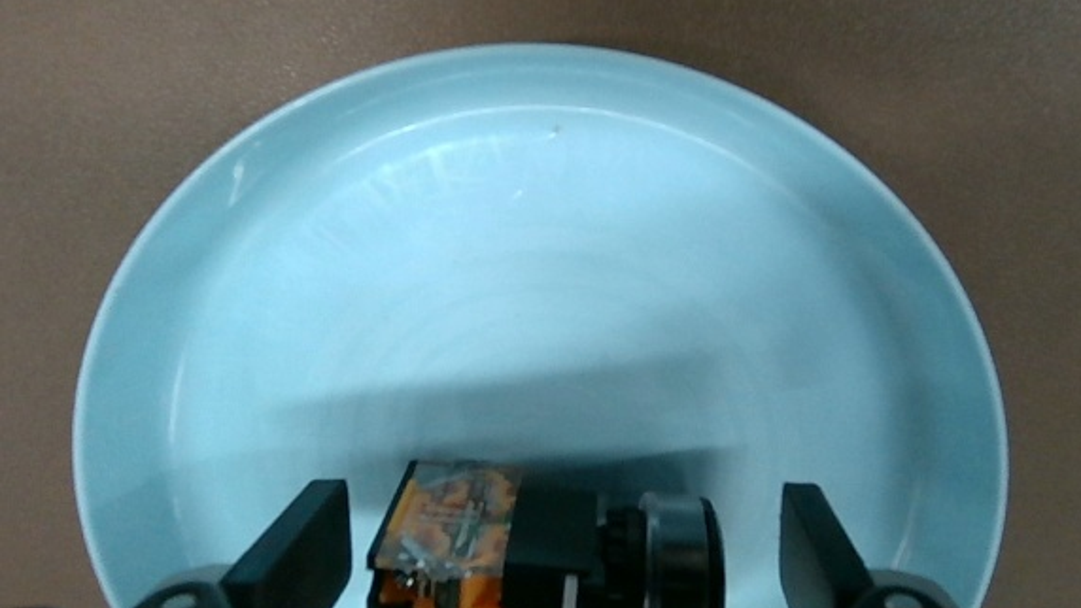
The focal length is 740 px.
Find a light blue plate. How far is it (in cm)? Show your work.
Position in the image: (586, 265)
Edges: (105, 297), (999, 413)
Size in pixels = sqrt((999 - 105)^2 + (413 - 297)^2) = 901 px
True size ≈ 16.8 cm
Depth = focal length * true size / size in pixels = 740 * 16.8 / 901 = 13.8 cm
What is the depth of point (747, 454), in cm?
15.8
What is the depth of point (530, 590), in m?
0.132
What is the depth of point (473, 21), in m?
0.140
